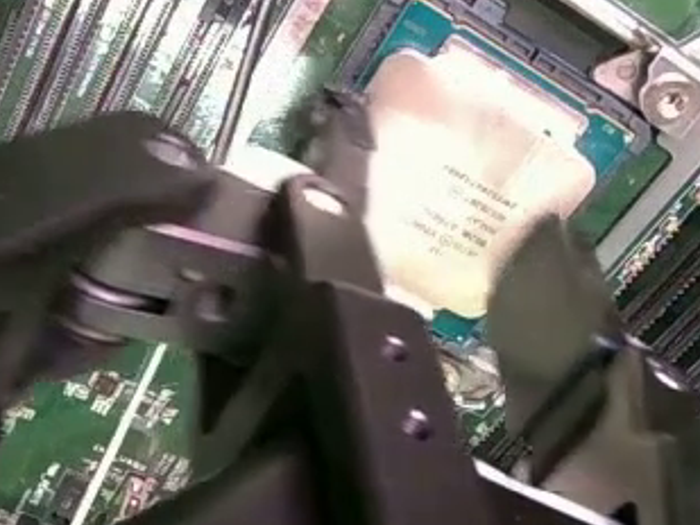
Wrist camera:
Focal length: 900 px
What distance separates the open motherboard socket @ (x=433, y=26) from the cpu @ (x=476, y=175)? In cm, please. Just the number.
2.7
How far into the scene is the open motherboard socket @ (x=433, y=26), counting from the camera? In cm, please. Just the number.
14.6
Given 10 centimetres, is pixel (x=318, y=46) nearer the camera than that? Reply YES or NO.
NO
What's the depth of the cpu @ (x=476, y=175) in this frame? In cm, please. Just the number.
15.6
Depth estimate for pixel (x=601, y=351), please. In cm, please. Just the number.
11.9
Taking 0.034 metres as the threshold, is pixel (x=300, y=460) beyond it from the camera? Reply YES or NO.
YES
